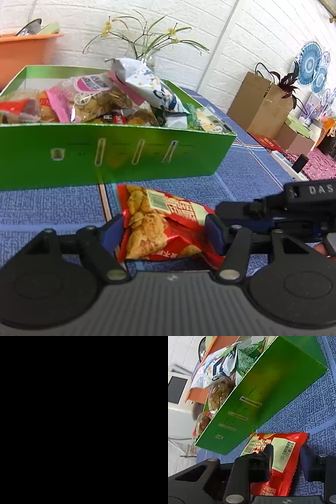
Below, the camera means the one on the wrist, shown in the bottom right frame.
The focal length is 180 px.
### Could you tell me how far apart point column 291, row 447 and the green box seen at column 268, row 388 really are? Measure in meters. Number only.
0.076

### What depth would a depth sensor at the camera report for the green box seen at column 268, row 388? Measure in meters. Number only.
0.195

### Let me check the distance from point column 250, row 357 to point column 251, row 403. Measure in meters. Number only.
0.056

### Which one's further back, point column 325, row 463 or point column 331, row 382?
point column 331, row 382

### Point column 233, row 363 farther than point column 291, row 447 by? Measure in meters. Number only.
0.058

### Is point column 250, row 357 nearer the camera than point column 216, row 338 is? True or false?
True.

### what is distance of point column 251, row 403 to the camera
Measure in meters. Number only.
0.217

